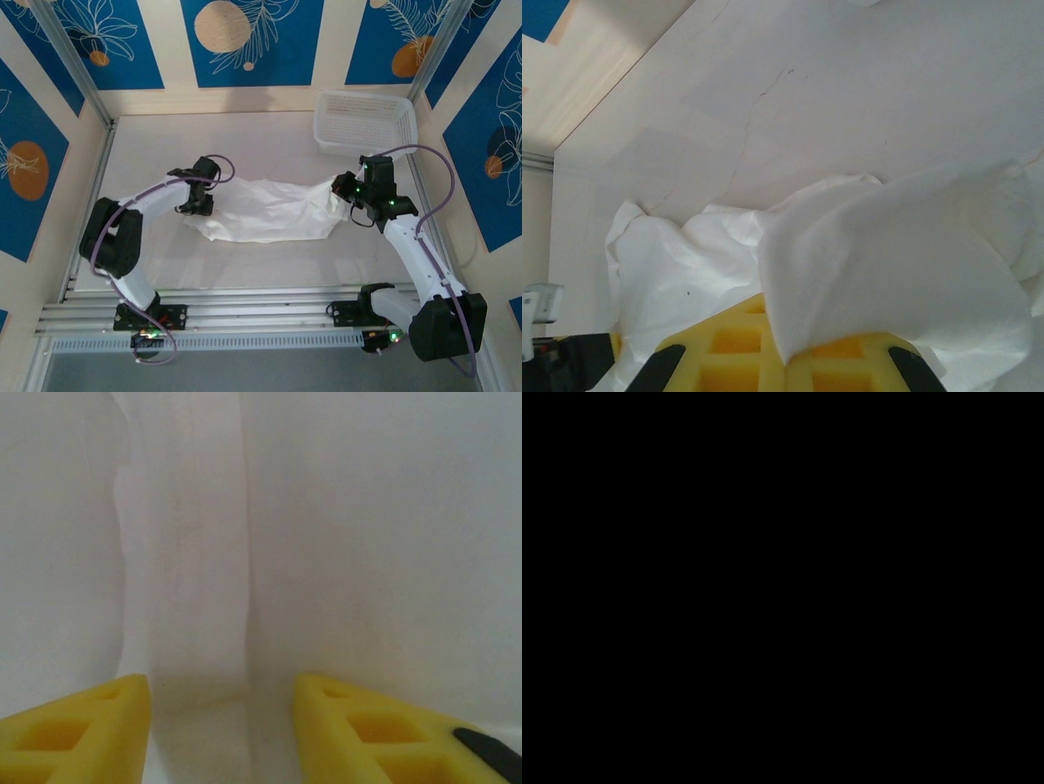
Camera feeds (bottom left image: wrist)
Relative to the gripper's current aim, how far over and up or down is the shirt at <185, 515>? left: 1.1 cm, then up: 3.1 cm
Determine if the end effector, advanced 6 cm along its pointing direction, would still be short of the shirt at <185, 515>. Reply YES or NO. NO
